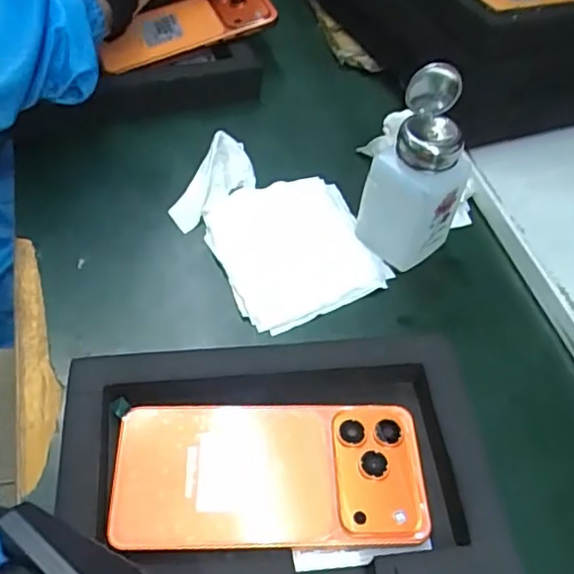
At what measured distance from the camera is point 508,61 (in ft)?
1.466

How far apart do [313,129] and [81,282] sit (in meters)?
0.240

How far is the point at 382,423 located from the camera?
13.49 inches

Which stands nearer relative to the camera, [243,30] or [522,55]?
[522,55]

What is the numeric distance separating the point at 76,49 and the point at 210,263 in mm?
180

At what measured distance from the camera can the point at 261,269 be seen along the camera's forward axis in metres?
0.429

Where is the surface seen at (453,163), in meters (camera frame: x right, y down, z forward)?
(0.105, -0.078, 0.381)

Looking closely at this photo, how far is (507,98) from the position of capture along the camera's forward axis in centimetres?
47.3

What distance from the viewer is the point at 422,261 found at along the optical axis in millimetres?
442

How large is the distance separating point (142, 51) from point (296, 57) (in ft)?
0.481

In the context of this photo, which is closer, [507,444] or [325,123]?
[507,444]

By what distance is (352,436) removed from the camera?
337 mm

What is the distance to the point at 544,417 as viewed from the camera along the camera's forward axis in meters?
0.364

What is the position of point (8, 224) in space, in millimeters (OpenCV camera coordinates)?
(-287, -65, 626)

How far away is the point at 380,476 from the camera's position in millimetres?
326

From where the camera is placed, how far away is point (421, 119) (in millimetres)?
382

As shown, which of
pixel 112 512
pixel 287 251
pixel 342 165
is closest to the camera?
pixel 112 512

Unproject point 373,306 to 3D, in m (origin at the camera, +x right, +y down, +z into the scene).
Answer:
(0.060, 0.013, 0.423)

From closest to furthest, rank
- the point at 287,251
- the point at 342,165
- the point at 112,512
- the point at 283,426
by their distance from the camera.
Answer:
the point at 112,512
the point at 283,426
the point at 287,251
the point at 342,165

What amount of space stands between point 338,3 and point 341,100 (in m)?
0.118

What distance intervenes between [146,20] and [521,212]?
0.373 m

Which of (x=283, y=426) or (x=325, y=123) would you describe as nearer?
(x=283, y=426)

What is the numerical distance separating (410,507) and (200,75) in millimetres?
380
